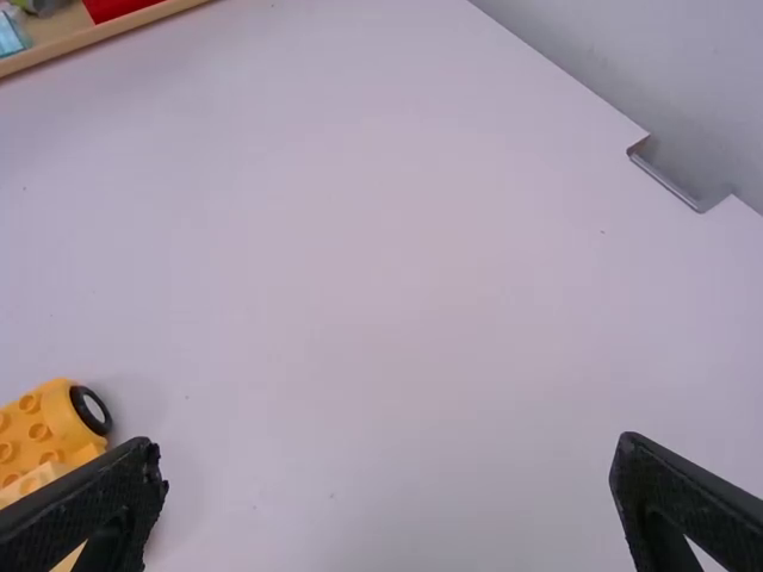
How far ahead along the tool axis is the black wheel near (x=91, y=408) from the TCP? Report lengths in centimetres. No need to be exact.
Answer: 11
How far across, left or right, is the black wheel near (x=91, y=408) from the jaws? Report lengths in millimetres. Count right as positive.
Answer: -143
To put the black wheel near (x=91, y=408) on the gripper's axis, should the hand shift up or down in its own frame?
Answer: down
